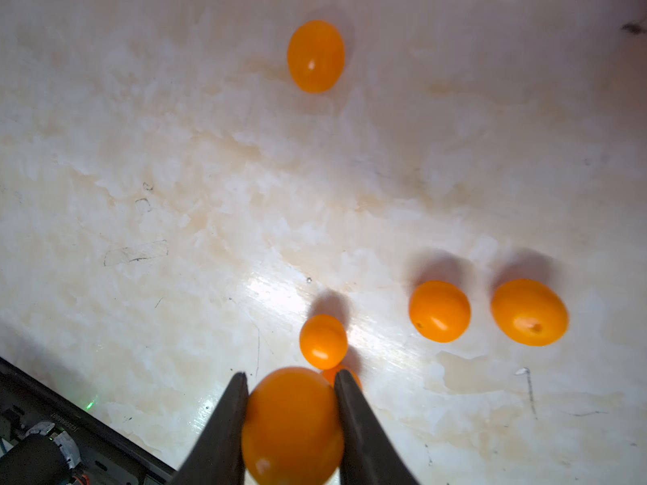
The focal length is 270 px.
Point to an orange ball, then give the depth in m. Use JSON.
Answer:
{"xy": [293, 423], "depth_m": 0.078}

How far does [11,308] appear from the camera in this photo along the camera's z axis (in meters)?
0.250

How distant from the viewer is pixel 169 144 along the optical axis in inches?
7.41

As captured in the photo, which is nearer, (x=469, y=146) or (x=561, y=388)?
(x=469, y=146)

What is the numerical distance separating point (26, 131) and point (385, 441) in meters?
0.330

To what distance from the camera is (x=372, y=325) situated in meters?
0.198

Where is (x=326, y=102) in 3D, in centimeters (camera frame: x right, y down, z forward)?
(0.1, -8.3, 16.9)

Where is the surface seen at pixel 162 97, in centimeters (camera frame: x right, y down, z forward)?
(-11.7, -9.8, 18.1)

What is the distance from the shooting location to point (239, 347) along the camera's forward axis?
218mm

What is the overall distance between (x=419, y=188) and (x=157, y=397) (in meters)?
0.279

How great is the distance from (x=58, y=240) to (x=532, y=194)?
0.363 meters

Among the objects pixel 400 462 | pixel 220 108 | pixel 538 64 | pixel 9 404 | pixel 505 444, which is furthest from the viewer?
pixel 9 404

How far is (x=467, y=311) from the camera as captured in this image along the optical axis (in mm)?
161

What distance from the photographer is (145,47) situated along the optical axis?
0.175 m

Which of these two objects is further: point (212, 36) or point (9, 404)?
point (9, 404)

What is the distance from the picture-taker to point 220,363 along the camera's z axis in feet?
0.736

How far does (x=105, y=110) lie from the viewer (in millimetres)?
189

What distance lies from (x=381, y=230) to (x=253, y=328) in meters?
0.120
